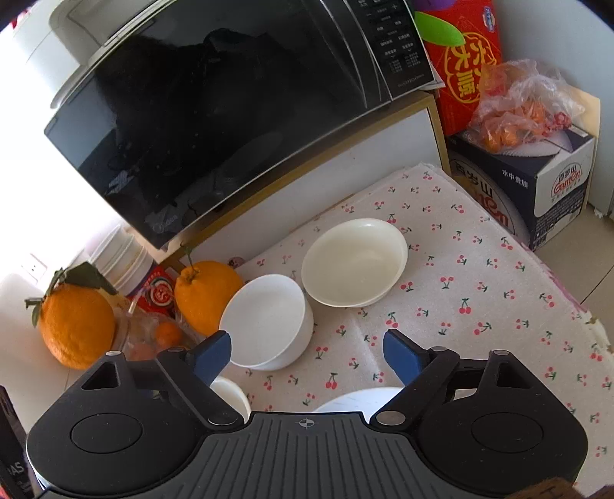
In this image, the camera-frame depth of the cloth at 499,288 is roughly 23.1cm.
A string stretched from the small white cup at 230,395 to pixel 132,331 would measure 14.4cm.
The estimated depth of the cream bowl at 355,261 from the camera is 32.8cm.
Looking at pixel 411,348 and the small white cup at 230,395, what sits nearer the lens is pixel 411,348.
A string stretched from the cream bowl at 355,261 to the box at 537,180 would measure 36.5cm.
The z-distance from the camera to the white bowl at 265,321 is 32.6cm.
